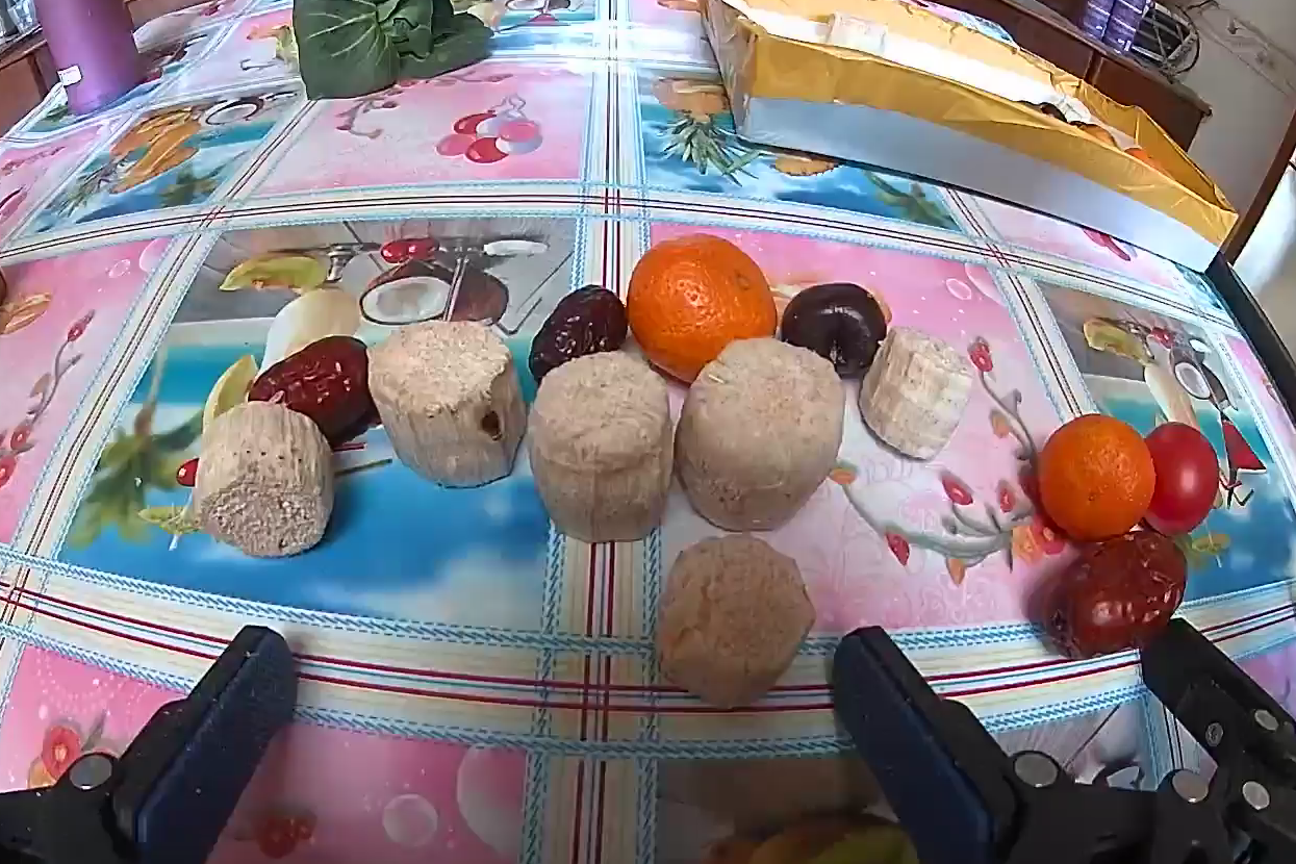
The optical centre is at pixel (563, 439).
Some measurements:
Q1. Measured from the camera, what are the coordinates of the green leafy vegetable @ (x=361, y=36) along x right, y down, z forward? Please use cm.
A1. (-9.8, -19.7, 25.3)

Q2. Camera-frame coordinates of the beige cylinder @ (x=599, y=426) (x right, y down, z forward), in cm?
A2. (0.6, -0.3, 10.8)

Q3. camera frame is x right, y down, z forward. where is the purple flask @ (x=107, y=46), in cm?
A3. (-31.4, -27.3, 29.1)

